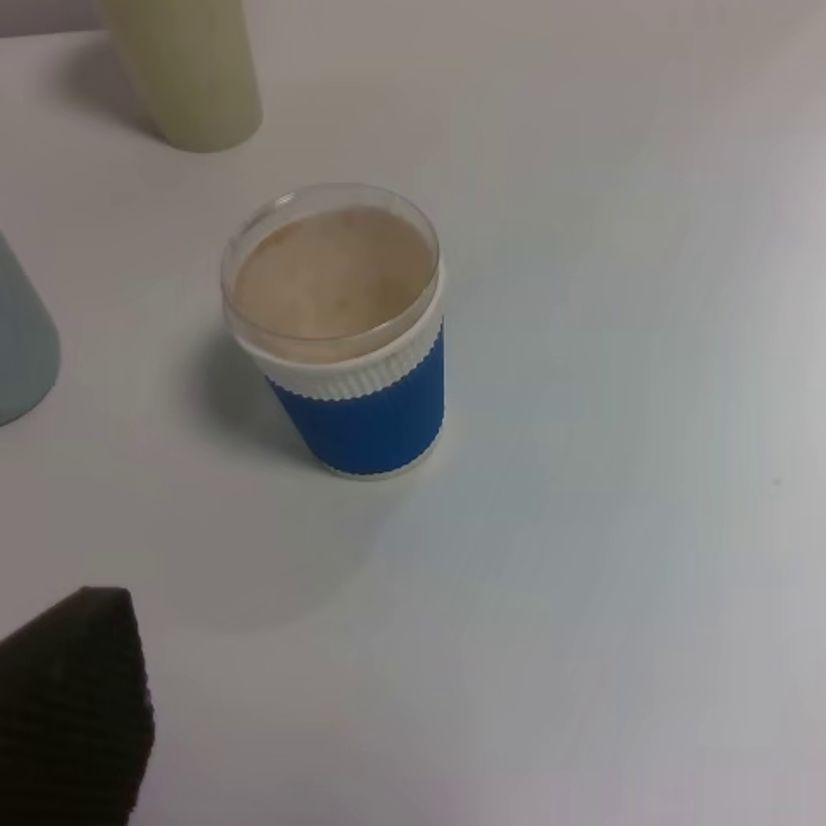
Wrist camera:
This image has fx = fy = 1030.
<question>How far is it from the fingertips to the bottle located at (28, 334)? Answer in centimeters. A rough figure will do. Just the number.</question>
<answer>36</answer>
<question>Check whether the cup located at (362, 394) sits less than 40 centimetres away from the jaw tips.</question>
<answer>yes</answer>
